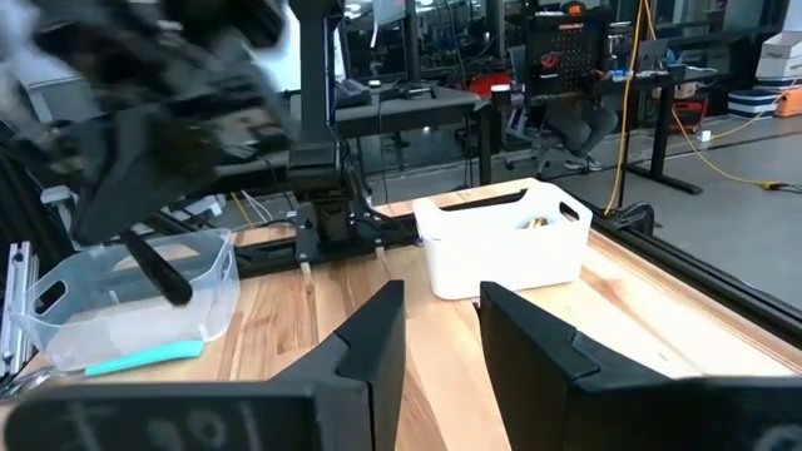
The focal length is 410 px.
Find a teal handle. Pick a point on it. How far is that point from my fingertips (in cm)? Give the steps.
Where the fingertips would meet: pixel (448, 294), depth ≈ 10.9 cm
Teal handle: pixel (184, 350), depth ≈ 41.9 cm
Ahead = object depth − fingertip depth = 41.9 − 10.9 = 31.0 cm
Right of the fingertips ≈ -24.4 cm
Down from the fingertips ≈ 11.2 cm
Straight-line distance = √(ahead² + right² + down²) = √(31.0² + (-24.4)² + 11.2²) = 41.0 cm
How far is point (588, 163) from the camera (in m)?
3.185
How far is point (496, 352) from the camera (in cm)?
8.9
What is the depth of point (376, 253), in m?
0.592
